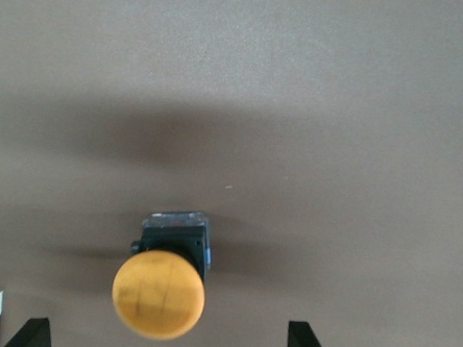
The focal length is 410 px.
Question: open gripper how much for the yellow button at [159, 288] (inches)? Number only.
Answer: 1.5

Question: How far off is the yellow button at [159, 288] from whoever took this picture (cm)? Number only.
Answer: 16.3

